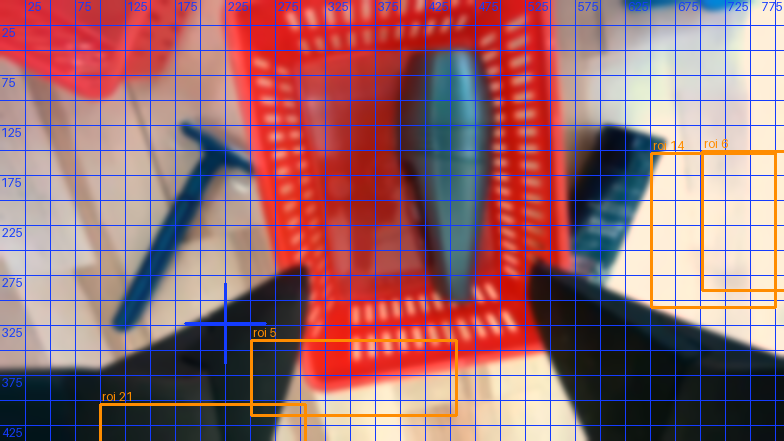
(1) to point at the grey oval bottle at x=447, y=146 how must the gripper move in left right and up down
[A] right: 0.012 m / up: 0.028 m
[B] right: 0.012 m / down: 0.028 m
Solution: A
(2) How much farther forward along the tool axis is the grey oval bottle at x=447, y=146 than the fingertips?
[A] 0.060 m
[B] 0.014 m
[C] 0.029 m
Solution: A
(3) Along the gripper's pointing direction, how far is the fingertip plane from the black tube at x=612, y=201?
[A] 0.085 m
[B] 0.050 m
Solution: A
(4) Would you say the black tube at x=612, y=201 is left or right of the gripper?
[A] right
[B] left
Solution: A
